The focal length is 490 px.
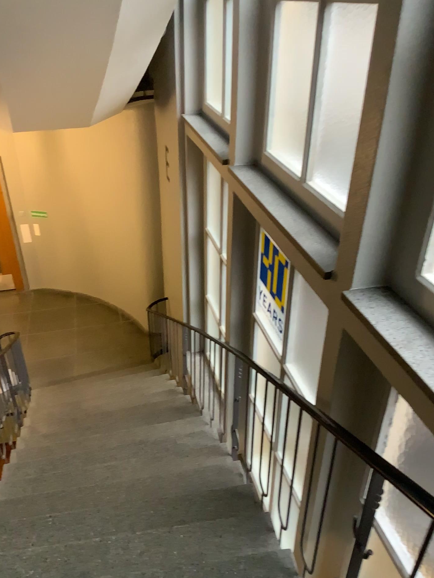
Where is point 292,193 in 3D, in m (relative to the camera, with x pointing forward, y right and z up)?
(2.73, 0.42, 0.53)

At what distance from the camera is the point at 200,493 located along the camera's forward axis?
2.92m

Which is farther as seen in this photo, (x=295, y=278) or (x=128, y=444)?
(x=128, y=444)

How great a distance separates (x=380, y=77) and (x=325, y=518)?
6.76 ft

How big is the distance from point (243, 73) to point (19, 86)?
6.02 ft

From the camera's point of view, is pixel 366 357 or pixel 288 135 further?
pixel 288 135

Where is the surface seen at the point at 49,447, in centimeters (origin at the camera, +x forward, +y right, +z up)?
(394, -133, -127)

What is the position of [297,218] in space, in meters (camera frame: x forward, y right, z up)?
(2.47, 0.41, 0.36)

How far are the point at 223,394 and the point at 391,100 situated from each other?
303 cm

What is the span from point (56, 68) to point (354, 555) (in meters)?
3.45

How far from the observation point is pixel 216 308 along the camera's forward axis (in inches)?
163

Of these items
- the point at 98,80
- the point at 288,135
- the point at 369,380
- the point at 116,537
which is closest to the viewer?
the point at 369,380

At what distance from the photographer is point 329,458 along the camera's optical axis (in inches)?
92.5

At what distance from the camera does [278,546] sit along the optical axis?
2.30 metres

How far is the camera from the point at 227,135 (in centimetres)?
376

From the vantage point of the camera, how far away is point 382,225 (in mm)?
1777

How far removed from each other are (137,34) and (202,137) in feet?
3.54

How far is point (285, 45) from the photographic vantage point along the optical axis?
2745 mm

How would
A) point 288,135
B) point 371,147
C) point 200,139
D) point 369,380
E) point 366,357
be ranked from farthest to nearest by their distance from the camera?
1. point 200,139
2. point 288,135
3. point 369,380
4. point 366,357
5. point 371,147

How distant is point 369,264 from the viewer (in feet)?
6.05

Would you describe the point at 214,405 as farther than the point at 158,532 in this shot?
Yes

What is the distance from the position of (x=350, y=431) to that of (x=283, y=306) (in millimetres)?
1122

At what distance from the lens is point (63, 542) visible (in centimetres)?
254
